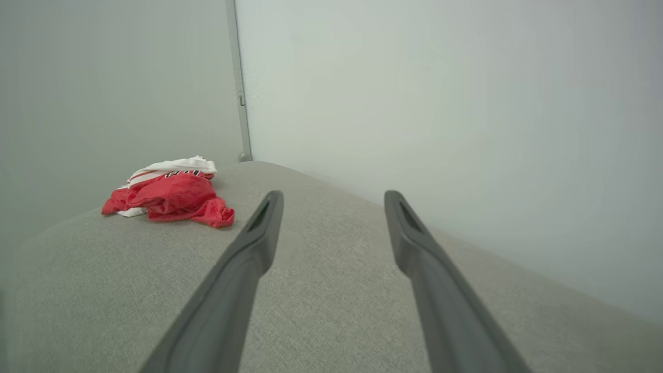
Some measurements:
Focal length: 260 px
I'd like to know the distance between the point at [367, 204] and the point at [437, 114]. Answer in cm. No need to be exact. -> 25 cm
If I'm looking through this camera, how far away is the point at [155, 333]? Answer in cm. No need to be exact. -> 25 cm
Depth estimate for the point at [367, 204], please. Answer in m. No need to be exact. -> 0.53 m
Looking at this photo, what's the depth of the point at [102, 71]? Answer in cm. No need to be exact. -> 63 cm
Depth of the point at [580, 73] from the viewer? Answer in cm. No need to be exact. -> 39 cm
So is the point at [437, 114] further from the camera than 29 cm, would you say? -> yes
